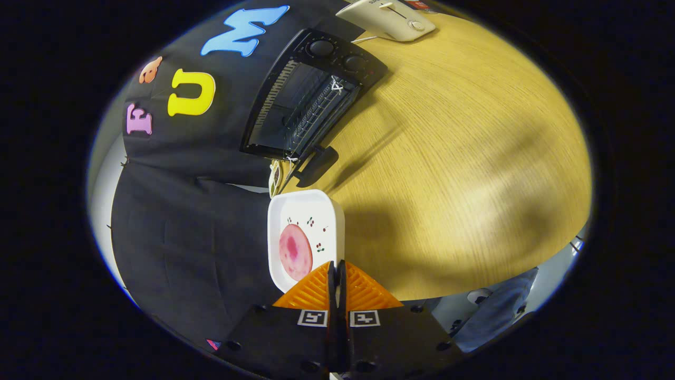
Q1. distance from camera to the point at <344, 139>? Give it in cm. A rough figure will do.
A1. 22 cm

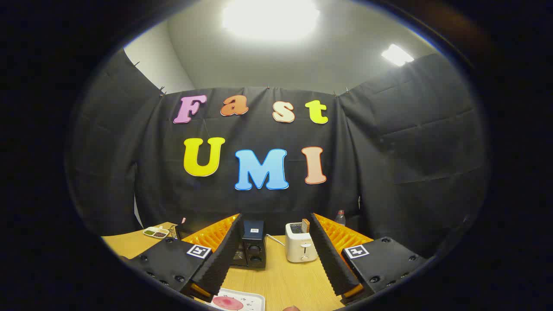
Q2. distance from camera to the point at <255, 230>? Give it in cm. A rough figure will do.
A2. 44 cm

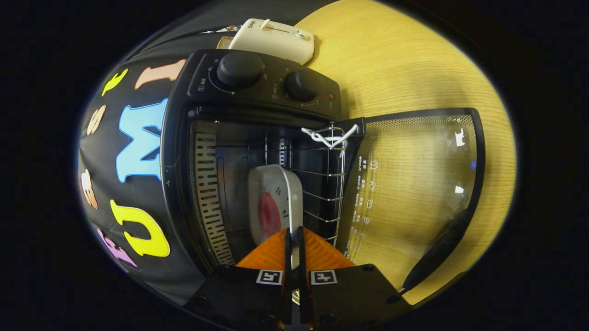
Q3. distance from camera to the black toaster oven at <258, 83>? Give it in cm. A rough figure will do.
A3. 10 cm

